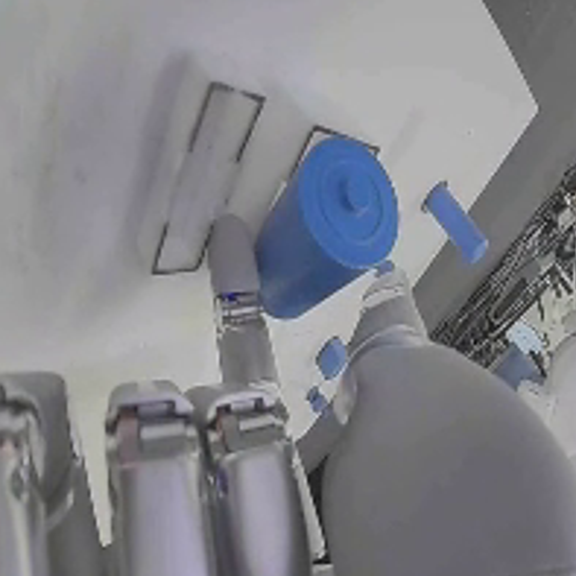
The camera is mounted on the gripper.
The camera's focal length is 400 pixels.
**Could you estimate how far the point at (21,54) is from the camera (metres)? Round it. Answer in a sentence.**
The point at (21,54) has a depth from the camera of 0.07 metres.

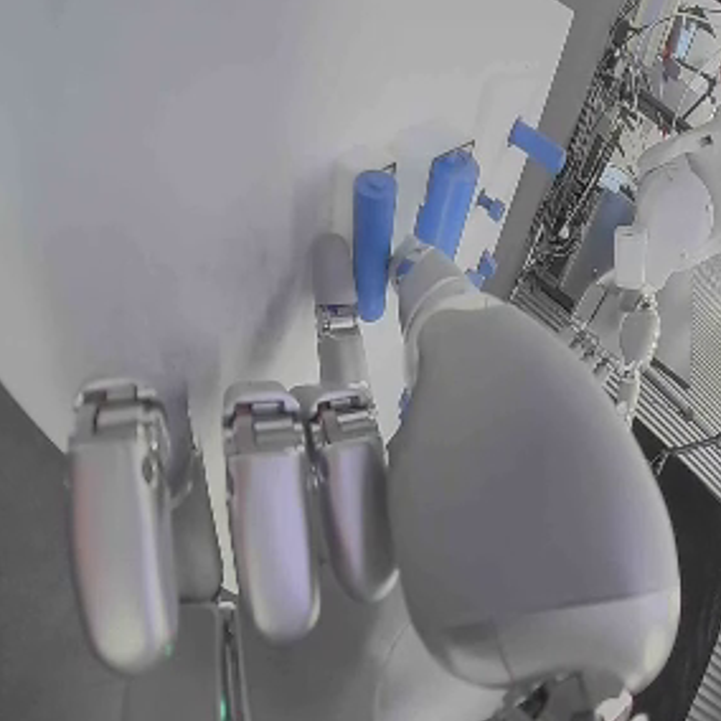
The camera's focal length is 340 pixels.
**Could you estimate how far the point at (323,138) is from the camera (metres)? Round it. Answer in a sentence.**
The point at (323,138) has a depth from the camera of 0.11 metres.

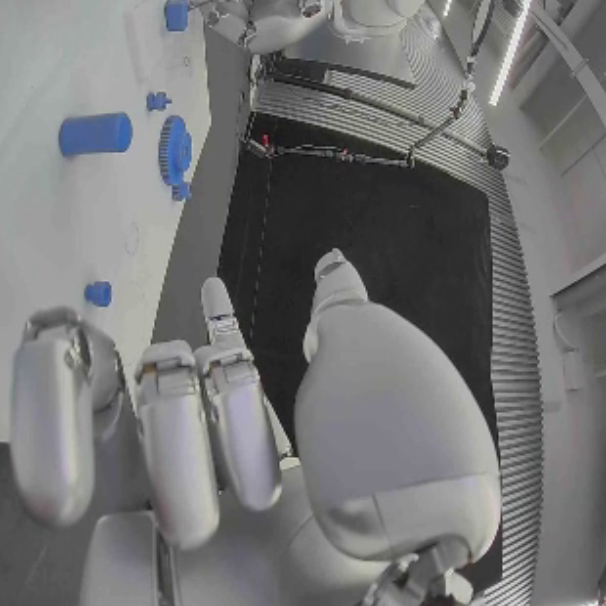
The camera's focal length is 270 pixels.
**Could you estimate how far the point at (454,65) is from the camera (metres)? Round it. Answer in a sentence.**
The point at (454,65) has a depth from the camera of 1.98 metres.

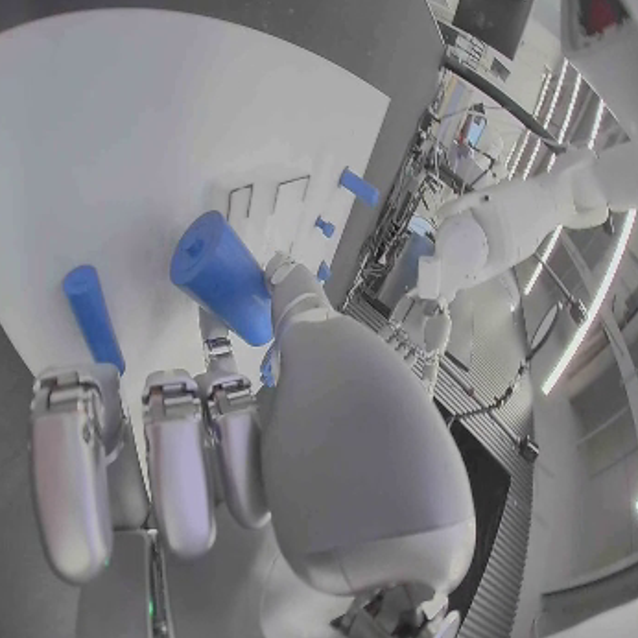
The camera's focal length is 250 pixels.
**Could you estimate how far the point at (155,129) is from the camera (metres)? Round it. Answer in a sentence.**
The point at (155,129) has a depth from the camera of 0.08 metres.

